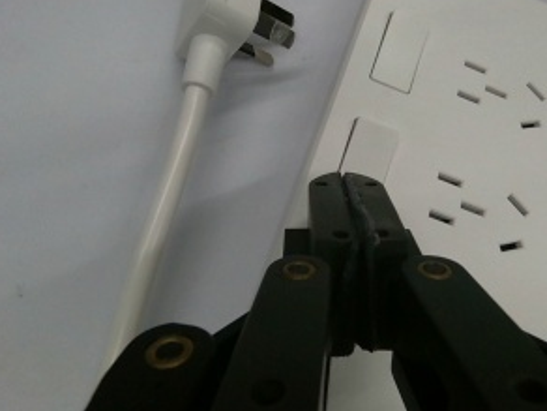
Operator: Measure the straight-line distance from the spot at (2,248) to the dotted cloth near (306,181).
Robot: not in view
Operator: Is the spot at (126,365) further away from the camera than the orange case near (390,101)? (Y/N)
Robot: not in view
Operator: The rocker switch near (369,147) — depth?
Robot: about 120 mm
